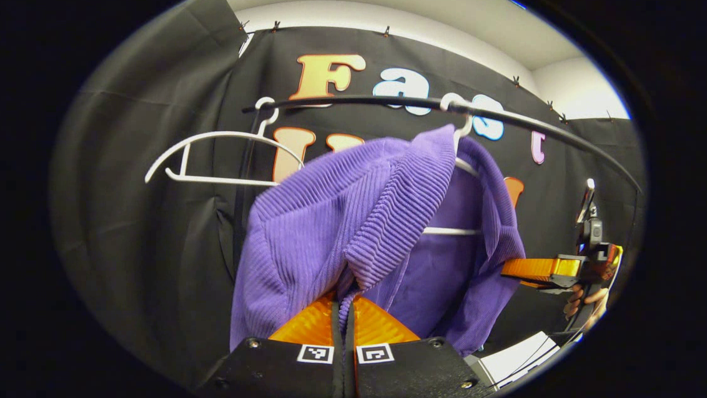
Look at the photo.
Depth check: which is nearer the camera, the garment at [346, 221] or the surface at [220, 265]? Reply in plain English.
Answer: The garment at [346, 221] and the surface at [220, 265] differ in depth, and the closer of them is the garment at [346, 221].
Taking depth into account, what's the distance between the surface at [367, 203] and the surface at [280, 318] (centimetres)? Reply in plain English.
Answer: The surface at [280, 318] lies at a distance from the surface at [367, 203] of about 11.0 cm.
